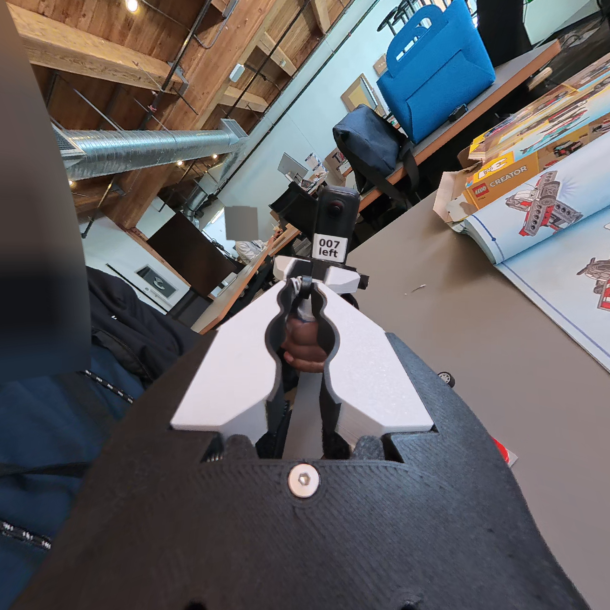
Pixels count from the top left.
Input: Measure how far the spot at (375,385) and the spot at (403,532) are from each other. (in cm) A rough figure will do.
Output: That's roughly 4 centimetres.
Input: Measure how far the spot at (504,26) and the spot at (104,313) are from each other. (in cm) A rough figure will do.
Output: That's roughly 154 centimetres.
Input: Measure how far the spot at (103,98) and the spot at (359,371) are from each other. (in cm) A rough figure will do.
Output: That's roughly 497 centimetres.
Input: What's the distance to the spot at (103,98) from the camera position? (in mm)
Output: Maybe 3321 millimetres.
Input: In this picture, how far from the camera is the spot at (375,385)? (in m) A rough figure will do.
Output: It's about 0.08 metres away.
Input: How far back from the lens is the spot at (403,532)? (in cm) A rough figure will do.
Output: Roughly 4 centimetres.
